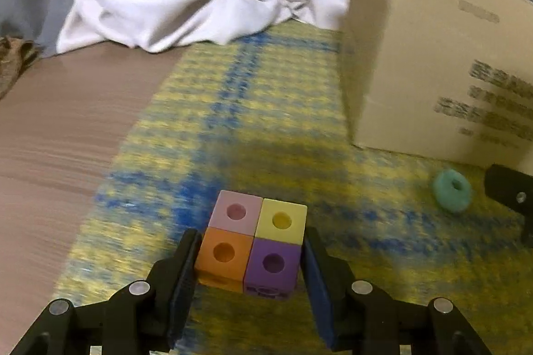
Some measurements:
Which way must the cardboard box near (454, 68) move to reach the yellow-and-blue cloth near (249, 116), left or right?
Left.
Is the four-coloured block near (271, 273) narrow enough for the robot's fingers, which open to 0.79 cm? True or false?
False.
If the four-coloured block near (271, 273) were picked up and set down at the cardboard box near (454, 68), which way would it have moved across the image: left or right?
Right.
To head to the cardboard box near (454, 68), should the four-coloured block near (271, 273) move down or up in the image?
Up.
If the yellow-and-blue cloth near (249, 116) were pushed to the four-coloured block near (271, 273), would it move closer to the viewer or farther from the viewer?
Closer.
